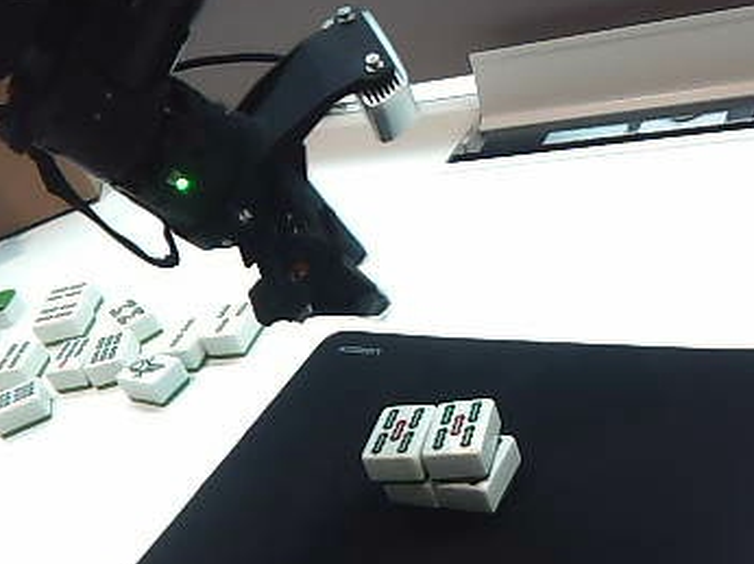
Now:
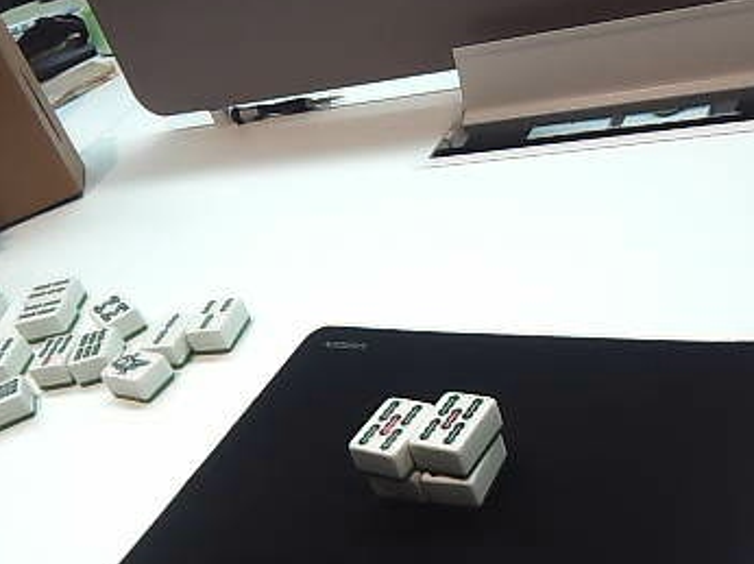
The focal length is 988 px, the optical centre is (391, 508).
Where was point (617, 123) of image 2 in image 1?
[634, 128]
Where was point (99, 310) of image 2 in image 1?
[115, 313]
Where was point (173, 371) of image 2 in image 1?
[188, 375]
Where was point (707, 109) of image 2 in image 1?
[724, 116]
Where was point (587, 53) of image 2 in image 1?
[604, 58]
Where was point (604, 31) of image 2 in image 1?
[621, 36]
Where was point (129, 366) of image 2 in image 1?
[145, 370]
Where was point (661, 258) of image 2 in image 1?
[677, 264]
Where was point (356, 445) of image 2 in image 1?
[369, 452]
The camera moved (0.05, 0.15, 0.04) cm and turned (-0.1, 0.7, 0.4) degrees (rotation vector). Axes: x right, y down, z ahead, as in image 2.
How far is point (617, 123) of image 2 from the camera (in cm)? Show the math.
In image 1: (634, 128)
Lens distortion: small
Corrected for the turn = (634, 128) rotated by (0.1, -0.7, -0.4) degrees = (619, 125)
Disparity in x = 619 - 617 = 2 px, too small to triangulate
Estimated depth ≈ 82.0 cm
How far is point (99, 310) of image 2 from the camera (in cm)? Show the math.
In image 1: (115, 313)
Lens distortion: small
Corrected for the turn = (115, 313) rotated by (0.1, -0.7, -0.4) degrees = (100, 313)
Disparity in y = 313 - 310 = 3 px, too small to triangulate
Estimated depth ≈ 82.6 cm
